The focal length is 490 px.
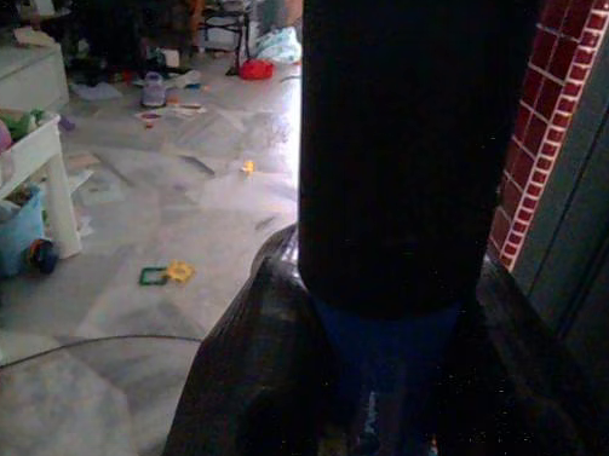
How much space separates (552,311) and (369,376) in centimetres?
78.1

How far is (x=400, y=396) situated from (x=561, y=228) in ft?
2.287

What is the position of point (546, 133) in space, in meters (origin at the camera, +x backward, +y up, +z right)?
(-0.630, 0.124, 0.316)

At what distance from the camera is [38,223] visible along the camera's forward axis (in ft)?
4.469

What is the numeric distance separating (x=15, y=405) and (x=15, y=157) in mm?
516

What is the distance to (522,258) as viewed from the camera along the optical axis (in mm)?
714

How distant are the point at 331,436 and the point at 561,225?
2.282ft

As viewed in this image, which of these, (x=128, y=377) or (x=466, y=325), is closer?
(x=466, y=325)

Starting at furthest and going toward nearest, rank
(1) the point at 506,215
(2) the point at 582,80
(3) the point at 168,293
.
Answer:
(3) the point at 168,293 → (1) the point at 506,215 → (2) the point at 582,80

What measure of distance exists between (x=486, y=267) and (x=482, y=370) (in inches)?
0.64

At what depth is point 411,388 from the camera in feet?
0.225

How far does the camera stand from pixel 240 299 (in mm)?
67

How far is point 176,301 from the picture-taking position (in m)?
1.313

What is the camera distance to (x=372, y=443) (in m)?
0.074

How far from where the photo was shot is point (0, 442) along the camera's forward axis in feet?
3.144

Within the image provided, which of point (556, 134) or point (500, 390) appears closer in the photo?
point (500, 390)

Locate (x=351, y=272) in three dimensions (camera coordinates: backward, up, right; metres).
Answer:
(-0.062, -0.006, 0.006)

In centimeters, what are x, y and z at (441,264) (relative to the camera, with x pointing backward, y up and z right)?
(-6.0, -0.4, 1.7)

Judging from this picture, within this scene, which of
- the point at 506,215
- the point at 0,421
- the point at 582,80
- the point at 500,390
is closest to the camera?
the point at 500,390

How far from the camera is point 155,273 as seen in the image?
1.399 m

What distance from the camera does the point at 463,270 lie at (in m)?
0.062

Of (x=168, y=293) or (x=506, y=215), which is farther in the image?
(x=168, y=293)
